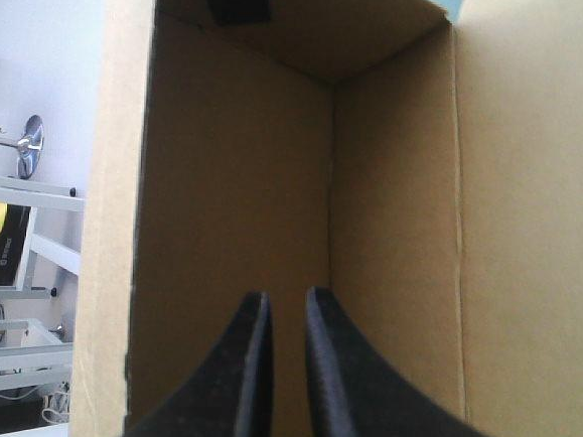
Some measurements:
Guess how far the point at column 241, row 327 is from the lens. approximately 9.8 cm
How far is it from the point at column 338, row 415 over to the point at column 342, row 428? approximately 0.3 cm
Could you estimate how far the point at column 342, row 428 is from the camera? approximately 6.7 cm
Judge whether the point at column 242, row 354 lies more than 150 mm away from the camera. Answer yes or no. no
